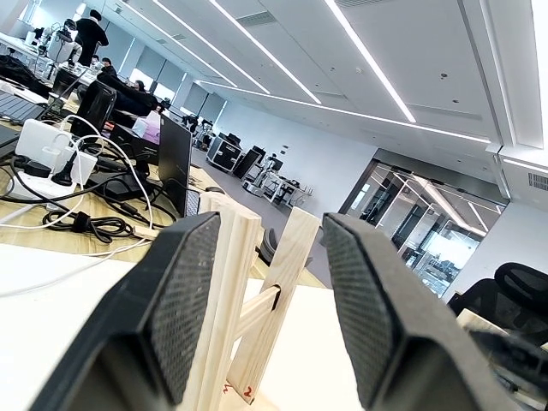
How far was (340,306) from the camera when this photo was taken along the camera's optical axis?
3.16 inches

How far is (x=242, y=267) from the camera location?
0.490ft

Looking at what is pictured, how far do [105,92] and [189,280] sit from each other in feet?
3.580

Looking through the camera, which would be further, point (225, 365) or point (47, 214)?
point (47, 214)

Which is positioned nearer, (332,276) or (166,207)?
(332,276)

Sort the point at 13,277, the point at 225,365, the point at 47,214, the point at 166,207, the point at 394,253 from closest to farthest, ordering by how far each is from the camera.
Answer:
the point at 394,253, the point at 225,365, the point at 13,277, the point at 47,214, the point at 166,207

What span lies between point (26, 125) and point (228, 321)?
0.616m

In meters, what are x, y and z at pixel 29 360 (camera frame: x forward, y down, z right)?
(0.233, 0.137, -0.222)

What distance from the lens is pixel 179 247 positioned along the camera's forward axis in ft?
0.220

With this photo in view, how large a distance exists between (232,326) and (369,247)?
119 millimetres

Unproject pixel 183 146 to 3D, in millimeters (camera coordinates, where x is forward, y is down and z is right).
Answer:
(716, -179, -244)

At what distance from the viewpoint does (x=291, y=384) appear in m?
0.385

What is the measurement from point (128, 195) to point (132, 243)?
0.739ft

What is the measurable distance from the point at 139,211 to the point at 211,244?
0.646 meters

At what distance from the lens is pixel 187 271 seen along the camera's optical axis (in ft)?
0.225

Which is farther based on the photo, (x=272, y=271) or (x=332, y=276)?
(x=272, y=271)

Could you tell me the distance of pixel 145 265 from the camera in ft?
0.204

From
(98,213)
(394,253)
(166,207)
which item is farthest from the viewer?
(166,207)

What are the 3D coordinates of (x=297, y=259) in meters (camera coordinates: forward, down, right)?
(0.268, 0.050, 0.026)

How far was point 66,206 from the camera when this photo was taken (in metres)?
0.490

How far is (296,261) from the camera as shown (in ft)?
0.879

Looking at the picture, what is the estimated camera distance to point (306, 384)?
39.9 cm

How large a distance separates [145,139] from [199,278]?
3.745 ft
